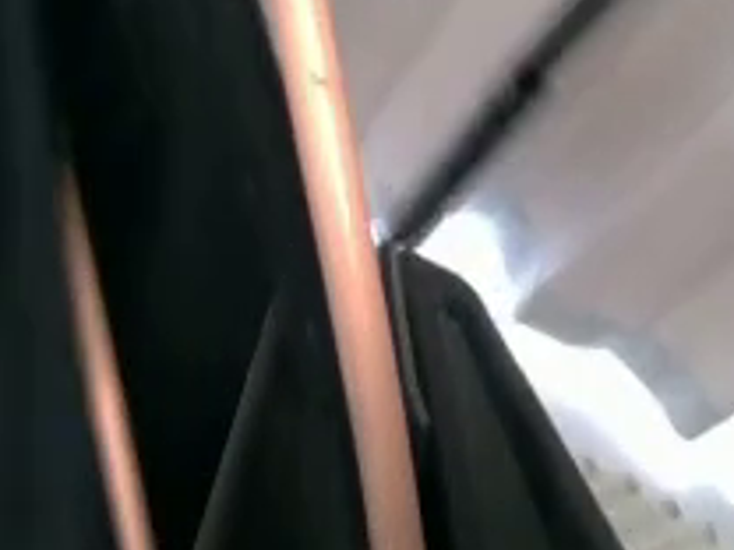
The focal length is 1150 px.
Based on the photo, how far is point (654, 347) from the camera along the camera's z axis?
1354mm

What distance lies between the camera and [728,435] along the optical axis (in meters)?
1.416

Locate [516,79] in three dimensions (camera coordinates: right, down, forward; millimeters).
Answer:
(144, -192, 1149)

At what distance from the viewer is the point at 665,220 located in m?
1.217

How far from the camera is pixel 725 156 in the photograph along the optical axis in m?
1.130

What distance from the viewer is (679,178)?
117.6 centimetres

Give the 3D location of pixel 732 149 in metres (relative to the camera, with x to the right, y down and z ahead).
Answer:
(0.344, -0.118, 1.123)

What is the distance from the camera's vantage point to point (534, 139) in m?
1.202

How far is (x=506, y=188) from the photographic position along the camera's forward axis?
4.166 feet

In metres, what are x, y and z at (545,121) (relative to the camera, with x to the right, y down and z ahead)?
(0.176, -0.154, 1.179)

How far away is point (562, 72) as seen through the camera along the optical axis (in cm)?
112.6

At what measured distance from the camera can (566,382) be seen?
1424 mm
